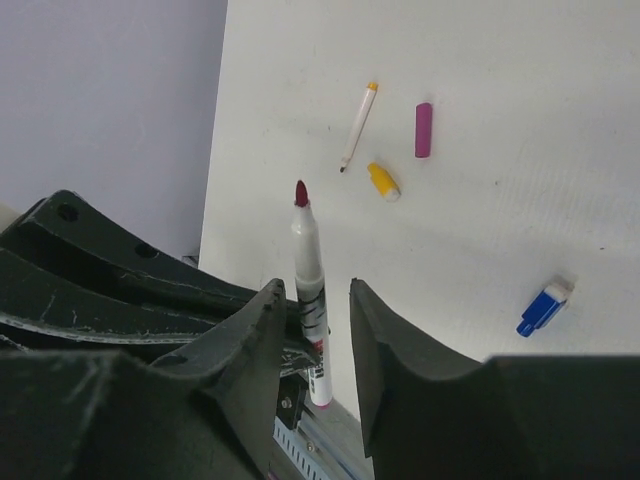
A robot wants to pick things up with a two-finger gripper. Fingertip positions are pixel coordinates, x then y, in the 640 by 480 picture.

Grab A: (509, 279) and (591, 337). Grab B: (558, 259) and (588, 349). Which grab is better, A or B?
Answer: A

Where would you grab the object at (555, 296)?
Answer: [[509, 281], [581, 345]]

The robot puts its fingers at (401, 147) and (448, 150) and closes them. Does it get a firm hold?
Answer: Yes

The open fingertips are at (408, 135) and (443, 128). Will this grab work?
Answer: Yes

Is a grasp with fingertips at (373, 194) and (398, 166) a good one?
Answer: Yes

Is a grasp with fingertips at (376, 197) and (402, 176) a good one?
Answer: Yes

